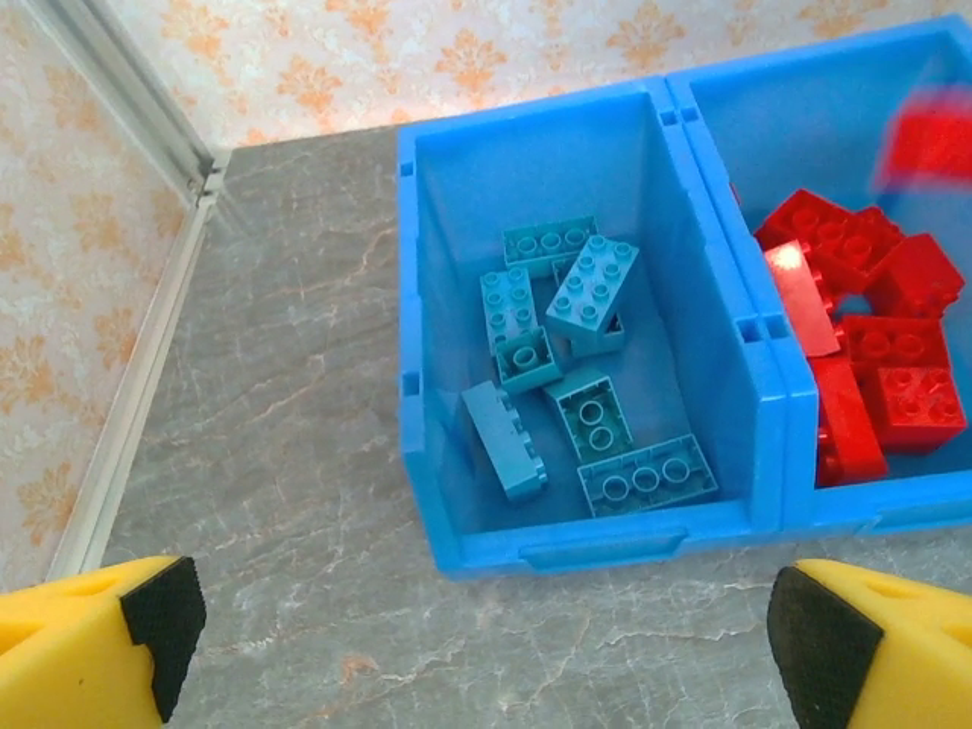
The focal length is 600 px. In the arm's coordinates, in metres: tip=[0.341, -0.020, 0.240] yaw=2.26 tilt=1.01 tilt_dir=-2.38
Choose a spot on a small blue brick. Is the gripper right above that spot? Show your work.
Small blue brick: pixel (665, 474)
Spot straight below the gripper: (554, 683)
Gap right in the picture ≈ 0.064 m
Gap up in the picture ≈ 0.091 m
Picture right, in the arm's axes = (cos(yaw), sin(yaw)) = (cos(2.26), sin(2.26)) = (-0.636, 0.772)
Picture up, in the arm's axes = (-sin(yaw), cos(yaw)) = (-0.772, -0.636)
Move = gap right · picture right + gap up · picture up = 0.064 · (-0.636, 0.772) + 0.091 · (-0.772, -0.636) = (-0.111, -0.008) m
Goal = tip + move = (0.341, -0.020) + (-0.111, -0.008) = (0.230, -0.028) m
Distance to move = √((-0.111)² + (-0.008)²) = 0.111 m
Lined up (within 0.02 m)? 0.111 ≥ 0.02, so no
